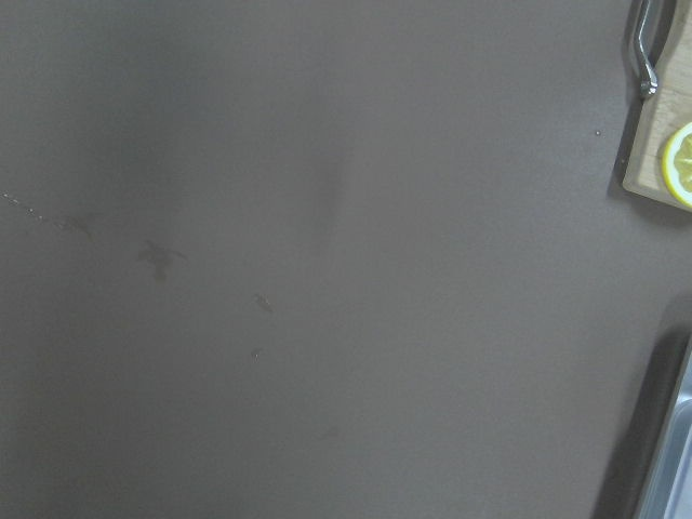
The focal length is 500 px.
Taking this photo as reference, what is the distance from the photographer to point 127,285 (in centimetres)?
30.4

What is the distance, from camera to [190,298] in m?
0.305

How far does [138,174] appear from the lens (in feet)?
1.010

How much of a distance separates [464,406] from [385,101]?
0.196 metres

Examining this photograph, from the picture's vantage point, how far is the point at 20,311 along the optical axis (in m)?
0.300

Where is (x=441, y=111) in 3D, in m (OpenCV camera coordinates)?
(0.060, -0.095, 0.319)

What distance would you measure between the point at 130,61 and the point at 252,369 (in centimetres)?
20.5

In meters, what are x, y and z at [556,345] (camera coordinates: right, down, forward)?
(0.131, 0.052, 0.314)

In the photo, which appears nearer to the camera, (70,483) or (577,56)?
(70,483)

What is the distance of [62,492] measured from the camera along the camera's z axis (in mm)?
295

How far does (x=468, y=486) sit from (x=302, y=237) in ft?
0.601

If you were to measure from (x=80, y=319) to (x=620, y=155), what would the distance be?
35.2 centimetres

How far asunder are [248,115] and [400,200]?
109mm

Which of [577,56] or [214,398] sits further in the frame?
[577,56]

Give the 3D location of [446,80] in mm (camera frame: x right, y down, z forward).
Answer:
(63, -116, 320)

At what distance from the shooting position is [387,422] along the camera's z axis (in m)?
0.307

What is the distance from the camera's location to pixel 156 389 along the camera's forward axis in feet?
0.989

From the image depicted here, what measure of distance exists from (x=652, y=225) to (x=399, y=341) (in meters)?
0.179

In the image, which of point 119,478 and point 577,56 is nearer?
point 119,478

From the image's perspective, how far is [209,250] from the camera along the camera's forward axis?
1.009 feet

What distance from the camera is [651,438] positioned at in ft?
1.028
